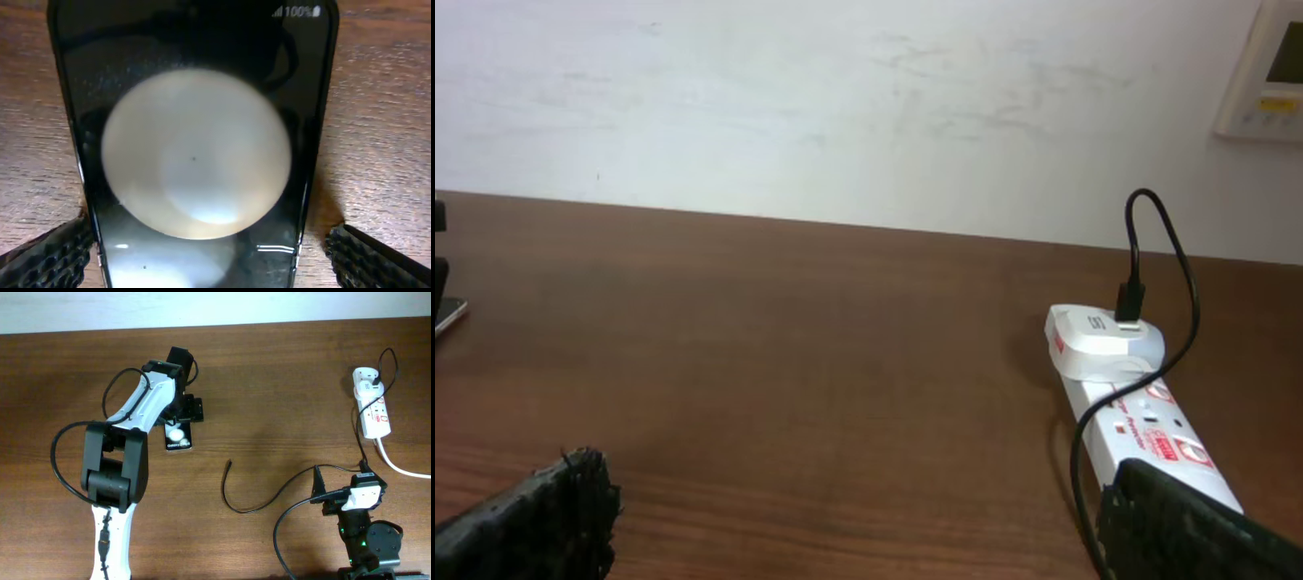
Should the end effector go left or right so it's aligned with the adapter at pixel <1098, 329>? right
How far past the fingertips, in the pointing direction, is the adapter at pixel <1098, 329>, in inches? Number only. 9.2
